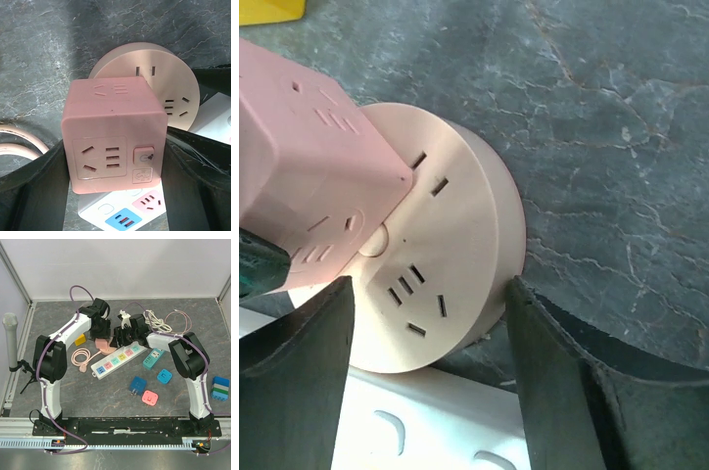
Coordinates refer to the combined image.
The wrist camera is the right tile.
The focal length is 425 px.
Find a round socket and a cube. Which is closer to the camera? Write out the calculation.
Round socket: at (452, 254), depth ≈ 14.0 cm
Cube: at (256, 168), depth ≈ 9.8 cm
Comparison: 9.8 < 14.0
Answer: cube
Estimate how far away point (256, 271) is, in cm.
10.9
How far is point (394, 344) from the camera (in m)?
0.152
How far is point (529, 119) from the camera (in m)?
0.158
